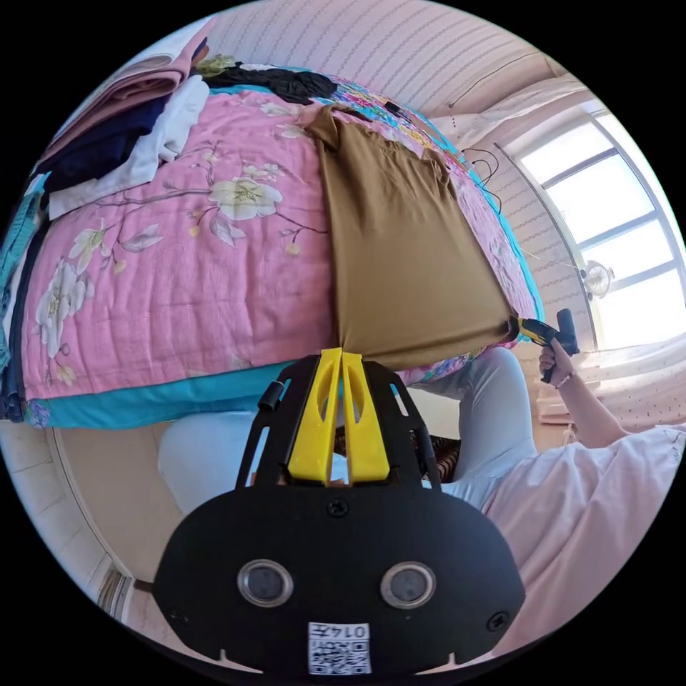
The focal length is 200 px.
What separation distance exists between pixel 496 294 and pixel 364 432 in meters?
0.587

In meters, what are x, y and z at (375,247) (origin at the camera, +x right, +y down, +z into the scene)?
(0.046, -0.151, 0.273)

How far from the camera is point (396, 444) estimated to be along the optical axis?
6.8cm

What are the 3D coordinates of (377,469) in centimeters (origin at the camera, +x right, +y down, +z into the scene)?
(1.1, 4.0, 6.1)

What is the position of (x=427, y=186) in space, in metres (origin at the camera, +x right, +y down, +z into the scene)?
(0.225, -0.443, 0.409)

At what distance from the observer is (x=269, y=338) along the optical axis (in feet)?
0.672

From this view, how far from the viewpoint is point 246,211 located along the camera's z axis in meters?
0.199

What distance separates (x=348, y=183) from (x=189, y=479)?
0.474 meters

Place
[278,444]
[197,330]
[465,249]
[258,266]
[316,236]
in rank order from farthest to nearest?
[465,249] > [316,236] > [258,266] > [197,330] > [278,444]

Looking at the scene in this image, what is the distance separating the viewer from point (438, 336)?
316 millimetres

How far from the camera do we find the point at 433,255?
33.2cm

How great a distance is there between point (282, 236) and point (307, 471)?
0.246 meters

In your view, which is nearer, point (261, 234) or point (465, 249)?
point (261, 234)

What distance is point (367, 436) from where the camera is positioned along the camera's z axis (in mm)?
72

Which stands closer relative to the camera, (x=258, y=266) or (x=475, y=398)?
(x=258, y=266)

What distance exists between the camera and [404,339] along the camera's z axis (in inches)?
10.94

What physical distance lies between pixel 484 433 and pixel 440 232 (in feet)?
1.430

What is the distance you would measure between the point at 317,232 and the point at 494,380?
50.5 centimetres

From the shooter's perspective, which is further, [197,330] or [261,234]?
[261,234]

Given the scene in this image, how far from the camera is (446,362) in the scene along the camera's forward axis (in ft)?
1.341

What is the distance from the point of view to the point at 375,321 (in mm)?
255

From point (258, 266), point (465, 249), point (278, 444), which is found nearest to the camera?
point (278, 444)

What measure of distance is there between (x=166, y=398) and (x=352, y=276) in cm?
26.5
